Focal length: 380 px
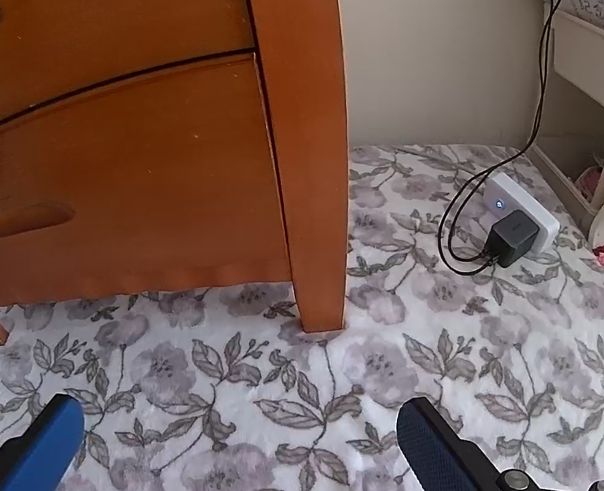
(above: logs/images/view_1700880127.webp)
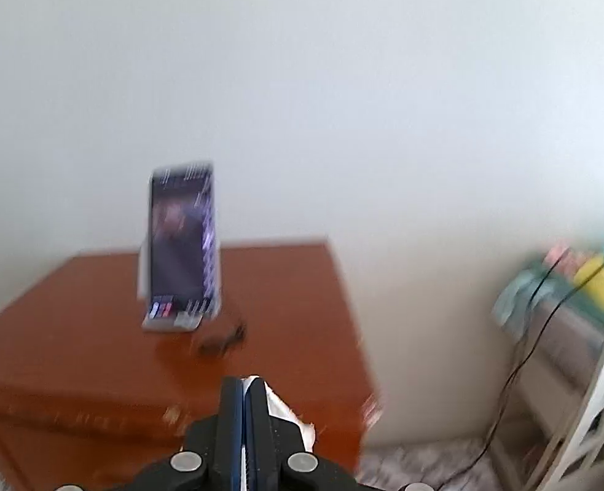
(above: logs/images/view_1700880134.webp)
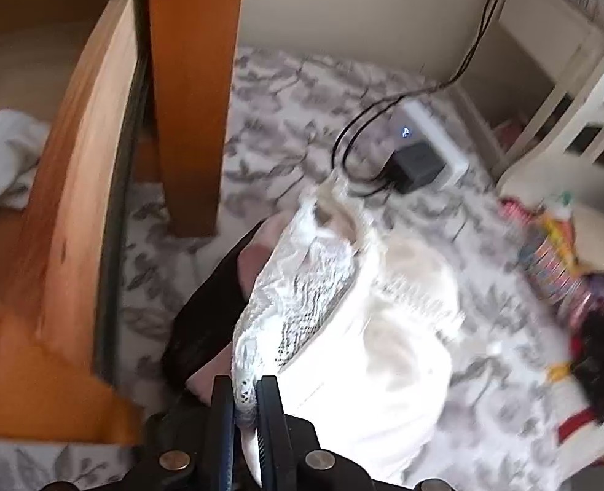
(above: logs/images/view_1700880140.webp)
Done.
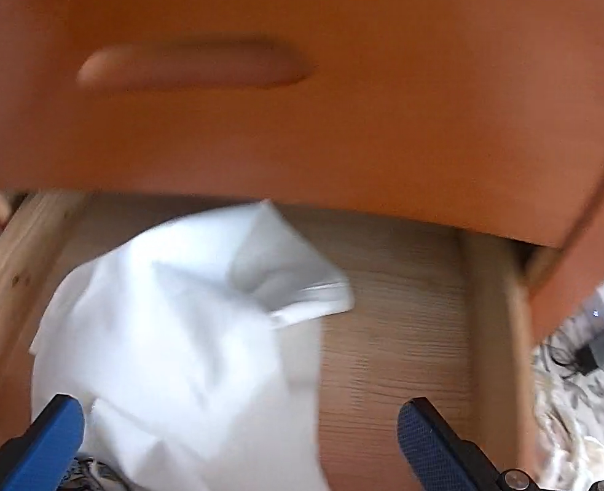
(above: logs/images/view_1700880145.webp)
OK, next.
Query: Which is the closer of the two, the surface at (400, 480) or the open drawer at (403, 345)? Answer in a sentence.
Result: The surface at (400, 480) is nearer the lens.
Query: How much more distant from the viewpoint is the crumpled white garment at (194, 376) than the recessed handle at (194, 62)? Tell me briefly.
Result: About 60 mm.
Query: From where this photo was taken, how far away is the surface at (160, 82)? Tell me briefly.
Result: About 138 mm.
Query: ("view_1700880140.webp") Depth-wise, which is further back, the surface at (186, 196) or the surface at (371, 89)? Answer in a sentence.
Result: The surface at (371, 89) is deeper.
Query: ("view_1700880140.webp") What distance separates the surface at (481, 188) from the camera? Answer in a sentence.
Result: It's 495 mm away.
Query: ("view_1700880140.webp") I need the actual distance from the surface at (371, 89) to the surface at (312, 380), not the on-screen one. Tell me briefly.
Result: Somewhere around 499 mm.
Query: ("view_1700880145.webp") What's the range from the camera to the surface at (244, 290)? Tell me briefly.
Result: About 262 mm.
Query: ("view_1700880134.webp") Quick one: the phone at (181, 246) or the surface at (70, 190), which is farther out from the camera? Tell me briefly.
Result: Farther: the surface at (70, 190)
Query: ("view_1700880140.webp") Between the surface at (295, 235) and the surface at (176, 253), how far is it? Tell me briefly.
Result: Around 189 mm, point to point.
